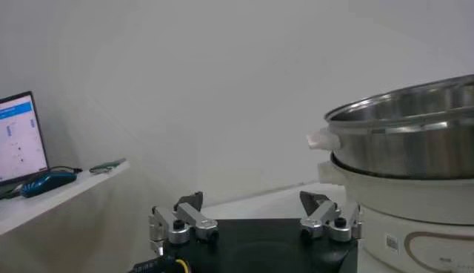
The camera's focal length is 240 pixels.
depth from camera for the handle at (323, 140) 0.375 m
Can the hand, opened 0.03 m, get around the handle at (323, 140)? no
